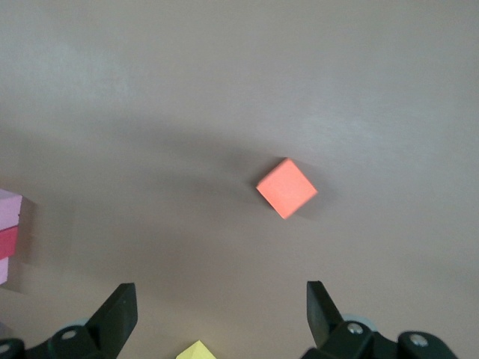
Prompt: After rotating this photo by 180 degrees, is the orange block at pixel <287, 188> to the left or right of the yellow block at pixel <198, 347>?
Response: left

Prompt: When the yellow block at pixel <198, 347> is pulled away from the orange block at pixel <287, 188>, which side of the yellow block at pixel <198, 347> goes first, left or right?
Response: left

